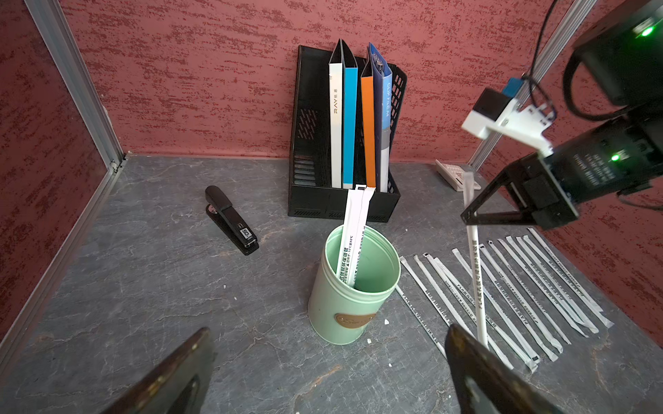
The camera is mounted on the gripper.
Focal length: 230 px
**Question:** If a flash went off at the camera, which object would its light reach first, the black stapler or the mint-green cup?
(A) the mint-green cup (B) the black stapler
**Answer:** A

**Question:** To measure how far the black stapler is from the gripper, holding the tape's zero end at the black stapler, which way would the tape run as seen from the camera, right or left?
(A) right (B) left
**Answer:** A

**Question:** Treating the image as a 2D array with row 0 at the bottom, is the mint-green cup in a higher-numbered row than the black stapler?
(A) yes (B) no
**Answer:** B

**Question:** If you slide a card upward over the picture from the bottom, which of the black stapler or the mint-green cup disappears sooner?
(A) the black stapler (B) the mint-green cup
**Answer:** B

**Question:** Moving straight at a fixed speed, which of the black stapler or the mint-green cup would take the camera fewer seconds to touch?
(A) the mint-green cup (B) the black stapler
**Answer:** A

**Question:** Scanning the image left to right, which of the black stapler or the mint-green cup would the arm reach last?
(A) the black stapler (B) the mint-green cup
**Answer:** B

